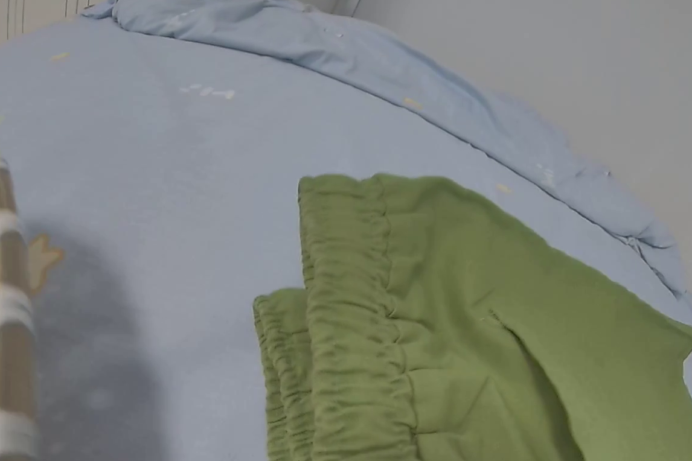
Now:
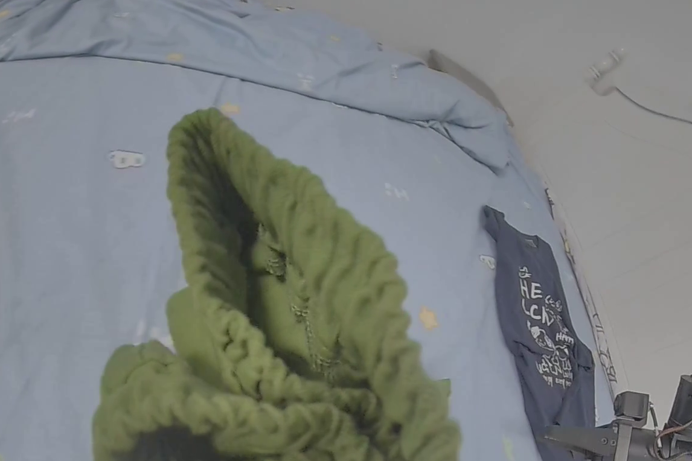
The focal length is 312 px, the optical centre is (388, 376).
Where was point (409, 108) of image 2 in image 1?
[619, 222]
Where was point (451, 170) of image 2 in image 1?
[658, 296]
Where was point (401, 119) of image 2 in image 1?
[610, 233]
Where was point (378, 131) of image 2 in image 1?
[606, 245]
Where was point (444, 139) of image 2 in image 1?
[639, 257]
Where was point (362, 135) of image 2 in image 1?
[602, 249]
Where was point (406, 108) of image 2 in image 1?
[617, 222]
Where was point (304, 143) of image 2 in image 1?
[577, 252]
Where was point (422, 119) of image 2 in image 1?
[624, 234]
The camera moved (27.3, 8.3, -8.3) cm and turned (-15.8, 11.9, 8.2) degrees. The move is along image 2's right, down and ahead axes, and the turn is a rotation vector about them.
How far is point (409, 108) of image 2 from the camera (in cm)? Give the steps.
Same point in image 1: (619, 222)
Lens distortion: too large to triangulate
Depth by eye: about 57.5 cm
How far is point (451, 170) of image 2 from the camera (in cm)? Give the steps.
Same point in image 1: (658, 296)
Lens distortion: too large to triangulate
Depth by eye: about 62.9 cm
